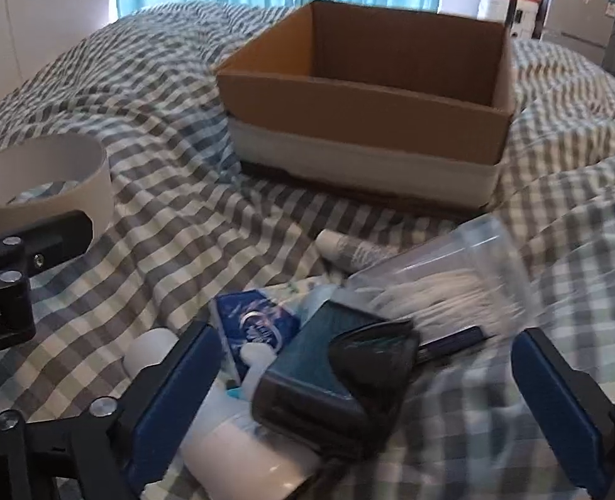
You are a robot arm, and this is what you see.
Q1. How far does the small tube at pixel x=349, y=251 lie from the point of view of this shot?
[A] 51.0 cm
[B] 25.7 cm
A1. [B]

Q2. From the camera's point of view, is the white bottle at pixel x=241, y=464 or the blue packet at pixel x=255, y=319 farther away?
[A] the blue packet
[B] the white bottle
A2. [A]

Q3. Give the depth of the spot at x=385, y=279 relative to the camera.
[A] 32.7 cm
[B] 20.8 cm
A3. [B]

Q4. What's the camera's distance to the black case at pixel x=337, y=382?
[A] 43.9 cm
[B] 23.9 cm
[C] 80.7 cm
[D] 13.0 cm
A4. [D]

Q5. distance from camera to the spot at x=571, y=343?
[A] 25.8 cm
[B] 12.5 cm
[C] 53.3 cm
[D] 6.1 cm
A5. [B]

